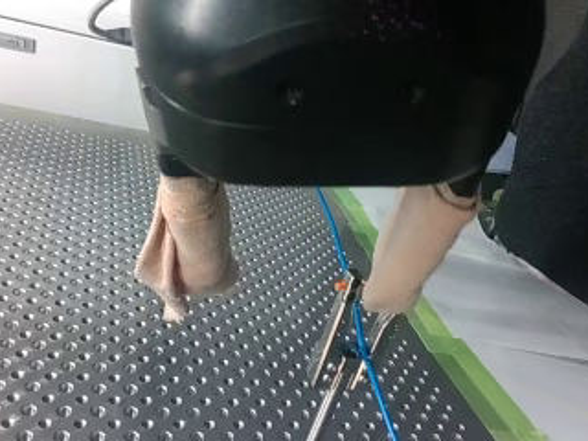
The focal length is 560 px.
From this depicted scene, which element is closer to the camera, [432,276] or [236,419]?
[236,419]

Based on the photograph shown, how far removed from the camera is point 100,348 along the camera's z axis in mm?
394

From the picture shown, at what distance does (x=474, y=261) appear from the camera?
30.04 inches

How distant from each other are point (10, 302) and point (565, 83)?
77.3 cm

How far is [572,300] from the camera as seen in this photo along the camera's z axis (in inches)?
29.62

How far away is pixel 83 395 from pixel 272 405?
127 millimetres

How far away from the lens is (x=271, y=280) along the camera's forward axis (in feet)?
1.79

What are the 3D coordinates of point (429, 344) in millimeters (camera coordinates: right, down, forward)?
(126, 116, 525)

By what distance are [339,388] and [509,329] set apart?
1.311ft

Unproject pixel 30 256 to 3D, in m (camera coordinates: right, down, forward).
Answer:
(-0.222, 0.030, 0.463)

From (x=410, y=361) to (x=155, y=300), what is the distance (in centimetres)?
22.7

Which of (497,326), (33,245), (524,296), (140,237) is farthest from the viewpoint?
(524,296)

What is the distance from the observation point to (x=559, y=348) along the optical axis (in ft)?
2.00

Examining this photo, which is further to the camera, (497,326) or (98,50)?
(98,50)

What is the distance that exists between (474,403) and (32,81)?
2.391 feet

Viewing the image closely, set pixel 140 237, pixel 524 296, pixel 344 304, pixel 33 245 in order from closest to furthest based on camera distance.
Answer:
pixel 344 304, pixel 33 245, pixel 140 237, pixel 524 296

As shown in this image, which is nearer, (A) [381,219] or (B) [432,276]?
(B) [432,276]

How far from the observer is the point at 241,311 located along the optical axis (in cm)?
48.7

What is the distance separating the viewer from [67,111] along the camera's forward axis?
84.9 centimetres

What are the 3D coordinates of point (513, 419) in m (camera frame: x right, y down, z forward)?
(0.179, 0.163, 0.460)

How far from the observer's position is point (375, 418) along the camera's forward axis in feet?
1.35

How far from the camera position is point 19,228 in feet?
1.63

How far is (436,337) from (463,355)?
0.098 feet
